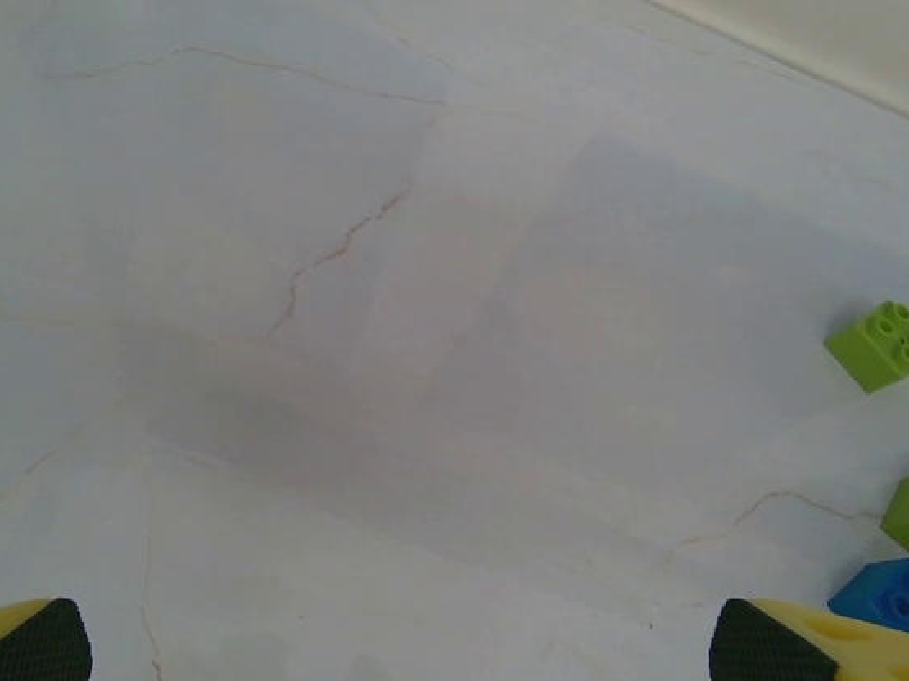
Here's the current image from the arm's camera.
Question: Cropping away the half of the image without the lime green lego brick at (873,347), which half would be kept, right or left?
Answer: right

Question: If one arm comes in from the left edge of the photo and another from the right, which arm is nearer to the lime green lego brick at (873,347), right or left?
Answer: right

